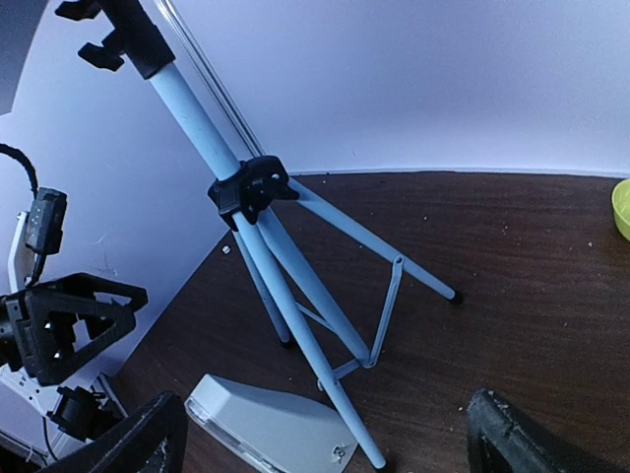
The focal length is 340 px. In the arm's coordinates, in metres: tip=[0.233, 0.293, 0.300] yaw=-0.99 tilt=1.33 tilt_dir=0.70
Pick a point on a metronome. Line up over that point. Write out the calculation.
Metronome: at (267, 427)
Going straight down, the gripper lands: below the image
Error right in the image ≈ -0.122 m
Error up in the image ≈ 0.054 m
Image right, in the arm's axes = (cos(yaw), sin(yaw)) = (cos(-0.99), sin(-0.99)) = (0.549, -0.836)
Image up, in the arm's axes = (-sin(yaw), cos(yaw)) = (0.836, 0.549)
Move = error right × image right + error up × image up = -0.122 × (0.549, -0.836) + 0.054 × (0.836, 0.549) = (-0.022, 0.132) m
Target = tip + move = (0.233, 0.293) + (-0.022, 0.132) = (0.211, 0.425) m
Length of the move = √((-0.022)² + 0.132²) = 0.134 m
Already lined up (within 0.02 m)? 0.134 ≥ 0.02, so no
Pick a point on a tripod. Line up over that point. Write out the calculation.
Tripod: at (318, 284)
Going straight down, the gripper lands: below the image
Error right in the image ≈ -0.055 m
Error up in the image ≈ 0.164 m
Image right, in the arm's axes = (cos(yaw), sin(yaw)) = (cos(-0.99), sin(-0.99)) = (0.549, -0.836)
Image up, in the arm's axes = (-sin(yaw), cos(yaw)) = (0.836, 0.549)
Move = error right × image right + error up × image up = -0.055 × (0.549, -0.836) + 0.164 × (0.836, 0.549) = (0.107, 0.136) m
Target = tip + move = (0.233, 0.293) + (0.107, 0.136) = (0.340, 0.429) m
Length of the move = √(0.107² + 0.136²) = 0.173 m
Already lined up (within 0.02 m)? 0.173 ≥ 0.02, so no
